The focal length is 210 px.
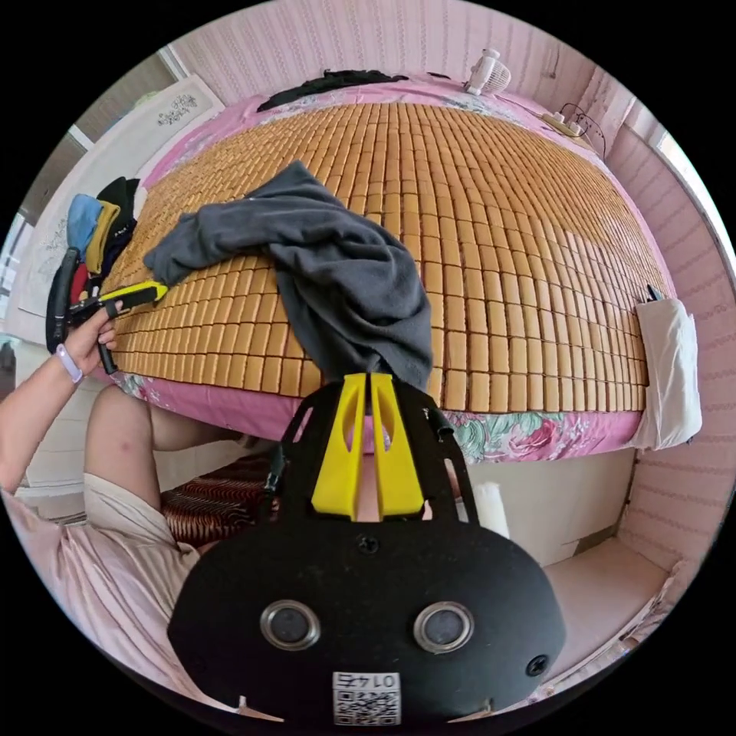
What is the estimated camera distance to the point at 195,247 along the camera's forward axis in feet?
0.800

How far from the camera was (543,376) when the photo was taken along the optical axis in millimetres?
204

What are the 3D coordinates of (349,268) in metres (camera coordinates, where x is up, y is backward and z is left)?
(0.110, -0.210, 0.020)

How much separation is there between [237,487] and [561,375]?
62.3cm

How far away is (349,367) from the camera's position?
0.714 ft

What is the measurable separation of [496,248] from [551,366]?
16.9cm

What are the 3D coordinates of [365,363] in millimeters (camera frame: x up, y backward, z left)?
(9, -210, 3)

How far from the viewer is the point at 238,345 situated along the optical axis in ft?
0.793

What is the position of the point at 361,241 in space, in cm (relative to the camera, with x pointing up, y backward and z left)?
(15.2, -22.1, 0.8)

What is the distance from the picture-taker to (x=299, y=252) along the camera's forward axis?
0.233 m

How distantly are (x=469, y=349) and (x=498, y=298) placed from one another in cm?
7.7

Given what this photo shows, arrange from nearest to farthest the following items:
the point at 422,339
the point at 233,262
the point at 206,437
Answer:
1. the point at 422,339
2. the point at 233,262
3. the point at 206,437

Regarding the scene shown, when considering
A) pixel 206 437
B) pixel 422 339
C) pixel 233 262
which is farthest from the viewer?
pixel 206 437

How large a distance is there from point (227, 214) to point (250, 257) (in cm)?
9.1

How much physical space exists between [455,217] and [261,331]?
304mm

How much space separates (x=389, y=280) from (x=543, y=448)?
0.280 metres

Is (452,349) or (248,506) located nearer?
(452,349)

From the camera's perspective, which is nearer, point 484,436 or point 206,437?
point 484,436

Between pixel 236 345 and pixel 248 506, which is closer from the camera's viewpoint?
pixel 236 345

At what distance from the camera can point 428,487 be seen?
6.1 centimetres

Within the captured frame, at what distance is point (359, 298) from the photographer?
0.678ft

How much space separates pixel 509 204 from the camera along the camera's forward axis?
0.233 m

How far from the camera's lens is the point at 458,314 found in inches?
8.71
